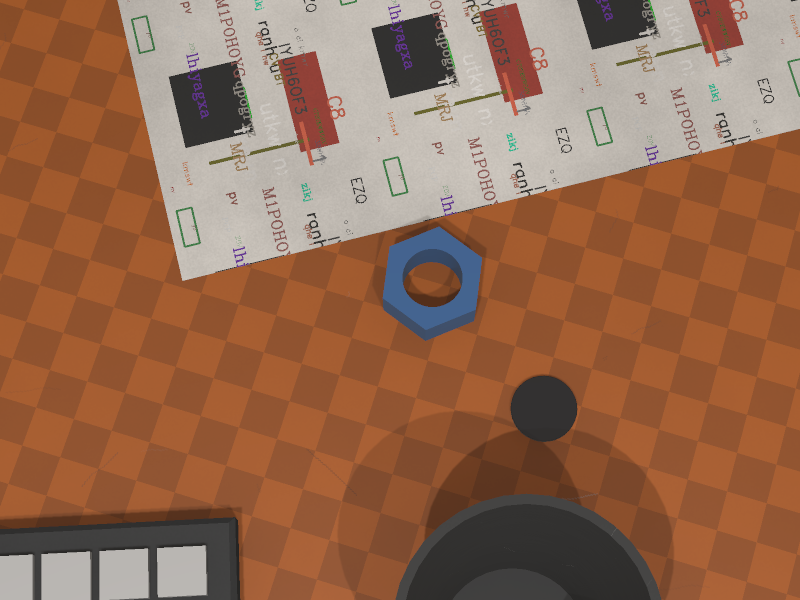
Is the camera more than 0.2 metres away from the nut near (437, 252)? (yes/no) yes
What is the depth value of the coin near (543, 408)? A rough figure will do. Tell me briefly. The distance from the camera to the coin near (543, 408) is 0.58 metres.
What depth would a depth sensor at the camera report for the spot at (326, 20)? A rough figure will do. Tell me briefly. The range from the camera to the spot at (326, 20) is 0.62 metres.
